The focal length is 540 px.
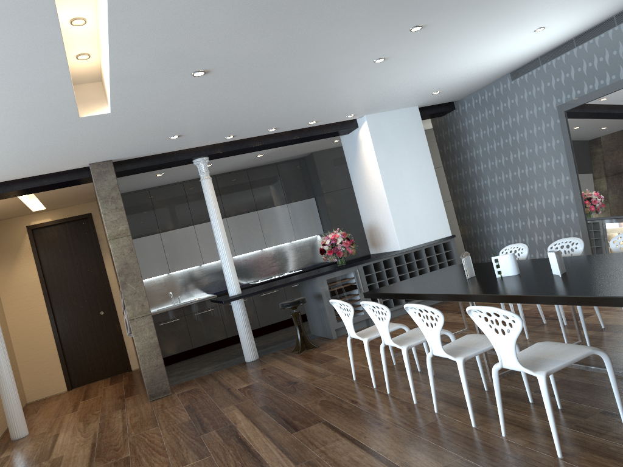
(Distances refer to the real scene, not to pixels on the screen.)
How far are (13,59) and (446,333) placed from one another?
3.62m

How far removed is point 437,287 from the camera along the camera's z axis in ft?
15.6

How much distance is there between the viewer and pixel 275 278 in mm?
9672

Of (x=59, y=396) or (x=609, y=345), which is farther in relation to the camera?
(x=59, y=396)

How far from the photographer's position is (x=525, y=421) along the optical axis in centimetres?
334

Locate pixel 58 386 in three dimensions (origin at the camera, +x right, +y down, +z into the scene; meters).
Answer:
(-4.14, 2.51, 8.85)

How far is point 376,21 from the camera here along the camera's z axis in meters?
4.36

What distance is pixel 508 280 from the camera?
13.7ft

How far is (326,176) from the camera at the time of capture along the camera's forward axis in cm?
1012

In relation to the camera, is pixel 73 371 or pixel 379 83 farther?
pixel 73 371

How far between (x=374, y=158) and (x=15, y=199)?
512 cm

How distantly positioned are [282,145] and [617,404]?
19.7ft

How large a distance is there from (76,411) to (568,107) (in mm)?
7460

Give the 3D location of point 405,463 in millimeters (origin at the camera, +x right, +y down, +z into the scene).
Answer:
(556, 1363, 3193)

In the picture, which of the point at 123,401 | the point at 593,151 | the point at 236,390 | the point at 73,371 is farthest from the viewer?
the point at 73,371

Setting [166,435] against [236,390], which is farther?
[236,390]

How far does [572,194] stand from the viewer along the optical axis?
23.3 ft

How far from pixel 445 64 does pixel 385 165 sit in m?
2.05

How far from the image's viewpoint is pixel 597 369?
12.6 ft

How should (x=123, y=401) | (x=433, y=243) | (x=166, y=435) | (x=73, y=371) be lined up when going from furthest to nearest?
(x=73, y=371) → (x=433, y=243) → (x=123, y=401) → (x=166, y=435)

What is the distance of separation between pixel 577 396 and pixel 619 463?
0.94m

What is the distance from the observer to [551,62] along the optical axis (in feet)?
22.7

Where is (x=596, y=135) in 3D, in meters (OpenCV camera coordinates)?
(3.44, -1.19, 6.51)
